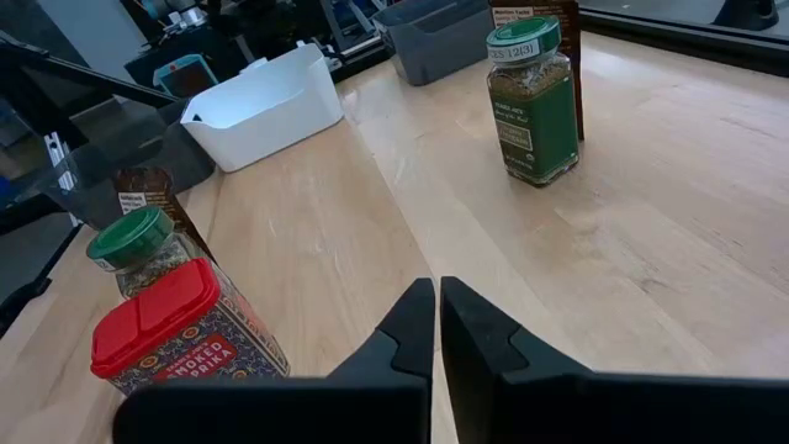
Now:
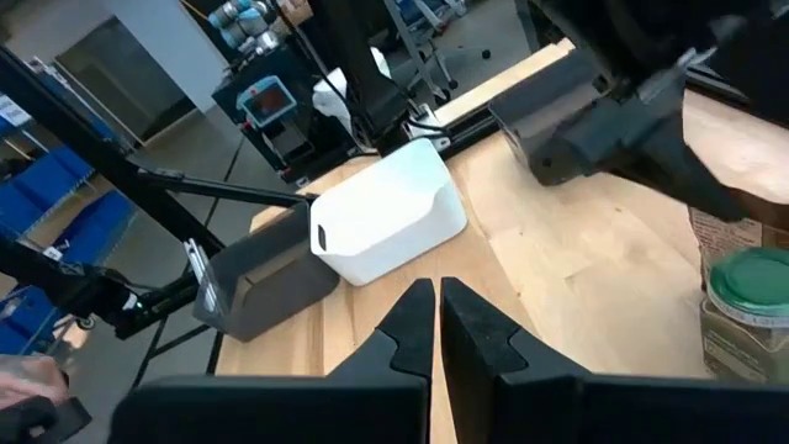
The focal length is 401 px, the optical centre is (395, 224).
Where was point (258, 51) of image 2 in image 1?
[182, 26]
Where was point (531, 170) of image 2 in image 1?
[406, 74]
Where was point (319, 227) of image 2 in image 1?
[196, 116]
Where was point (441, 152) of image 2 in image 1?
[332, 71]
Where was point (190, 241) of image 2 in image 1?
[53, 135]
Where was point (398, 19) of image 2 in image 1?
[332, 20]
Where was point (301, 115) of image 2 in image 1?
hidden
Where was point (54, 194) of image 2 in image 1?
out of view
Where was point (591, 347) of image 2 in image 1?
[422, 176]
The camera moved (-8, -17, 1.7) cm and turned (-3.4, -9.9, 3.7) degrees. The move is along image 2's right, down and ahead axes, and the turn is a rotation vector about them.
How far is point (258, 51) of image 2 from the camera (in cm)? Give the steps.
In image 1: (182, 26)
Lens distortion: small
With the camera's turn undone = (182, 26) rotated by (3.4, 9.9, -3.7) degrees = (247, 23)
Parallax in y = 23 - 51 = -28 px
Pixels from centre = 23 - 224 = -201 px
Depth = (focal length * move down - pixels from centre * move ahead) / parallax = (401 * (-17) - (-201) * 1.7) / (-28) = (-6817 - (-341.7)) / (-28) = -6475.3 / (-28) = 231.3 cm
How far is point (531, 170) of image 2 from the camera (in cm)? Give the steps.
In image 1: (406, 74)
Lens distortion: small
With the camera's turn undone = (406, 74) rotated by (3.4, 9.9, -3.7) degrees = (466, 40)
Parallax in y = 40 - 170 = -130 px
Pixels from centre = 40 - 224 = -184 px
Depth = (focal length * move down - pixels from centre * move ahead) / parallax = (401 * (-17) - (-184) * 1.7) / (-130) = (-6817 - (-312.8)) / (-130) = -6504.2 / (-130) = 50.0 cm
